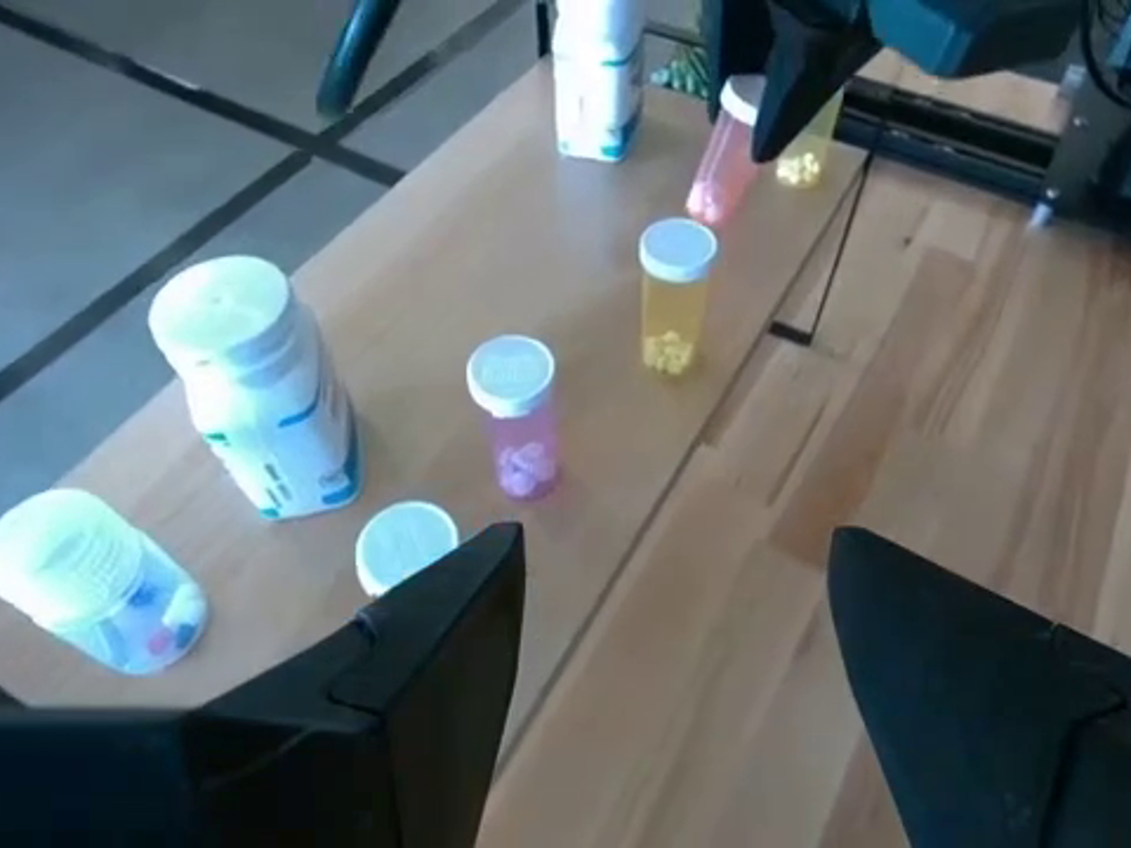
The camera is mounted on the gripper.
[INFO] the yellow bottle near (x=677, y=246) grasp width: 24mm
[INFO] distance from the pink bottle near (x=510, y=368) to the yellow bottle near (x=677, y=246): 78mm
